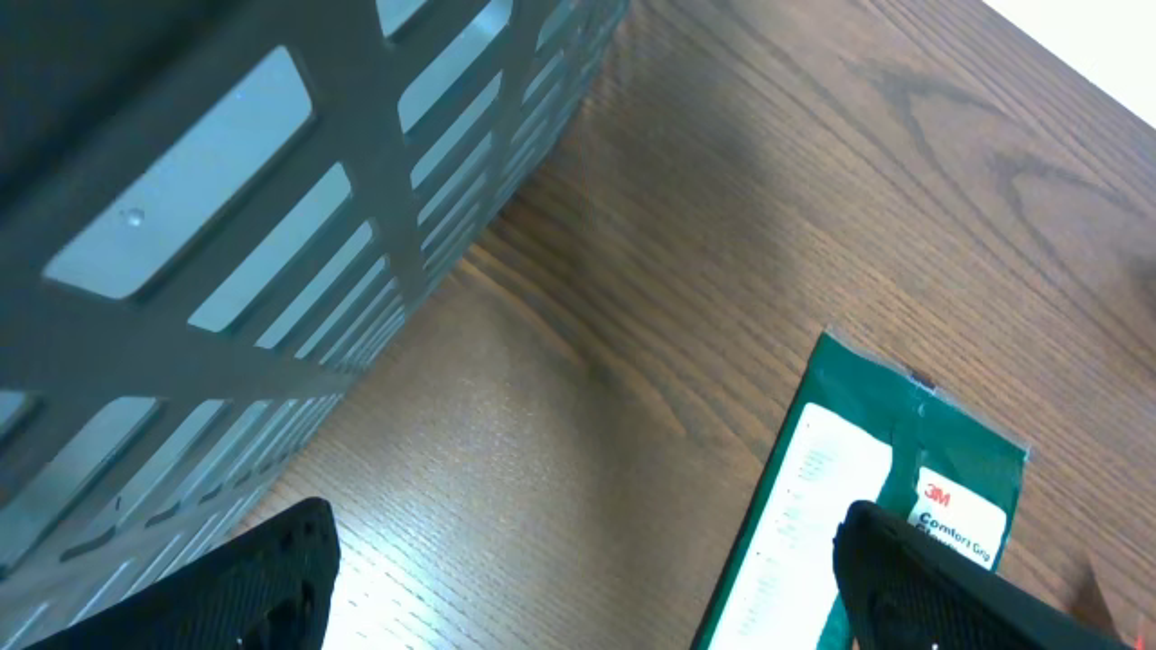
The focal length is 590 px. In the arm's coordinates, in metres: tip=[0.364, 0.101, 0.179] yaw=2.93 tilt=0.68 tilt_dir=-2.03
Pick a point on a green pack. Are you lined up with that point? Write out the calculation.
Green pack: at (880, 443)
Going straight down, the gripper lands at: (500, 475)
Error right in the picture ≈ 0.195 m
Error up in the picture ≈ 0.017 m
Picture right, in the arm's axes = (cos(yaw), sin(yaw)) = (cos(2.93), sin(2.93)) = (-0.978, 0.210)
Picture up, in the arm's axes = (-sin(yaw), cos(yaw)) = (-0.210, -0.978)
Move = error right × picture right + error up × picture up = 0.195 × (-0.978, 0.210) + 0.017 × (-0.210, -0.978) = (-0.194, 0.024) m
Goal = tip + move = (0.364, 0.101) + (-0.194, 0.024) = (0.170, 0.125) m
Distance to move = √((-0.194)² + 0.024²) = 0.195 m
Lined up (within 0.02 m)? 0.195 ≥ 0.02, so no
